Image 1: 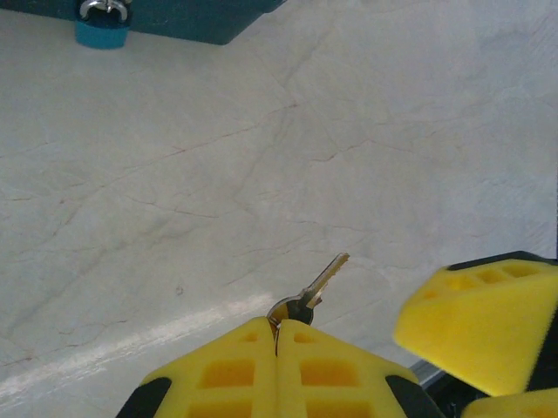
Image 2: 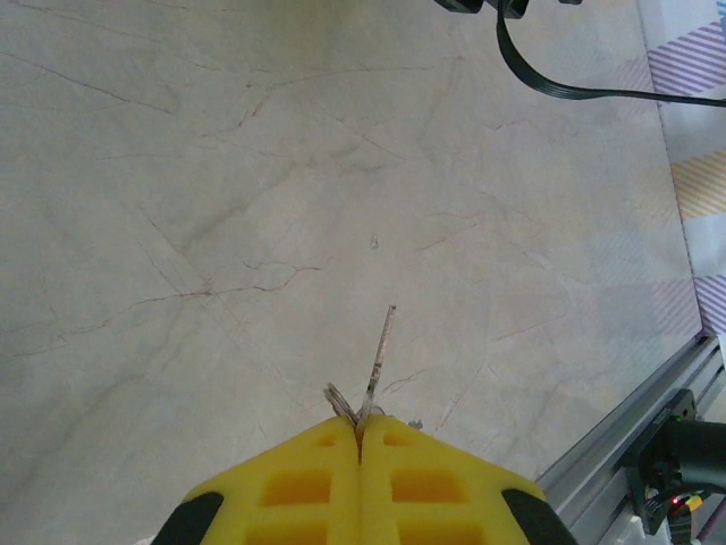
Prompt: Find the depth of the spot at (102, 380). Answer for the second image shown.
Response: Approximately 136 mm

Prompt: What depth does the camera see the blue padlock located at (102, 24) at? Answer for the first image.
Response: Approximately 171 mm

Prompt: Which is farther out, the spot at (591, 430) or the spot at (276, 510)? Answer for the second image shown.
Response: The spot at (591, 430)

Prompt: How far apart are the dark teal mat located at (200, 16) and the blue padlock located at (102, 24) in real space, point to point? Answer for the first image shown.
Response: Approximately 50 mm

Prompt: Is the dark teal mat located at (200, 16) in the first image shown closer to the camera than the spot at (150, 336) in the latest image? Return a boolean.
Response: False

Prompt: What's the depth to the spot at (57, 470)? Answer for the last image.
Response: Approximately 125 mm

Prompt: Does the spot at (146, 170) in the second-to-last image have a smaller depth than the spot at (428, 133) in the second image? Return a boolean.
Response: True

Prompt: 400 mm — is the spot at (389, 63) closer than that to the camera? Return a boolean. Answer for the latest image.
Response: True

